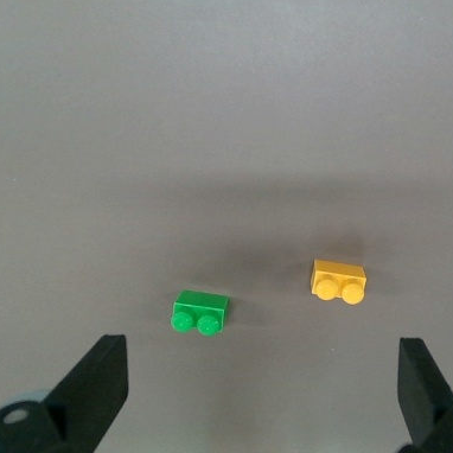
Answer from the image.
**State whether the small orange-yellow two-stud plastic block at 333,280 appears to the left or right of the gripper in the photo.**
Right.

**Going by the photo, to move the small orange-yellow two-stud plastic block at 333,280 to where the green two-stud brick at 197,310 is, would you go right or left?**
Left.

